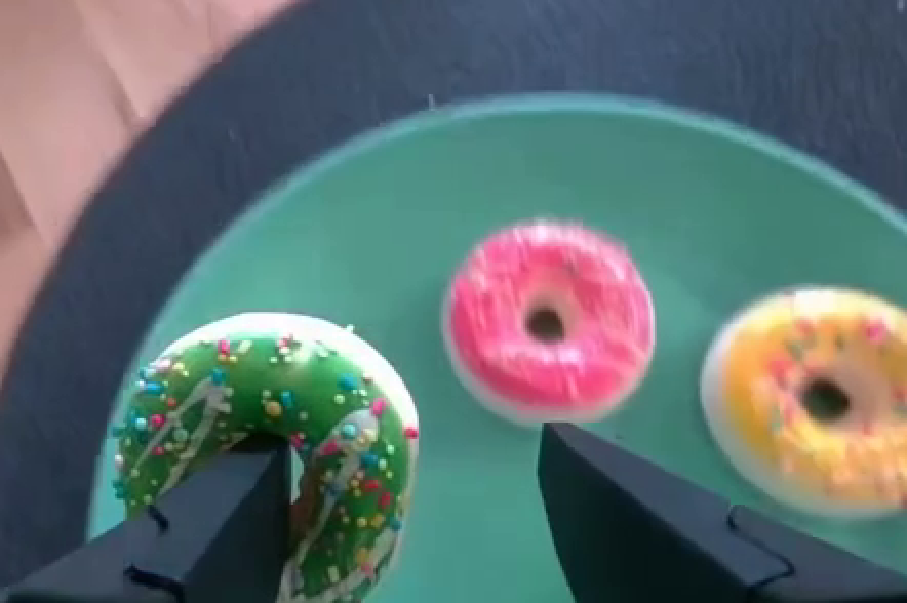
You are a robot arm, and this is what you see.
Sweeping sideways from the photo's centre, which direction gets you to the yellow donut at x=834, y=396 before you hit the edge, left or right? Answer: right
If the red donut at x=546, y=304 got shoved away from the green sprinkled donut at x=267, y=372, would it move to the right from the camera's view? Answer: yes
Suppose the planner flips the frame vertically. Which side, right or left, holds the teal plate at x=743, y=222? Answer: right
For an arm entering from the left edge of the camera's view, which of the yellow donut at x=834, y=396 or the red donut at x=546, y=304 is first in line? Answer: the red donut
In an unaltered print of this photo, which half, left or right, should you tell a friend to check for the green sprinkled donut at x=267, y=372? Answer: left
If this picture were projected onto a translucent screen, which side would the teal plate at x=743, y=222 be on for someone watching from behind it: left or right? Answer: left
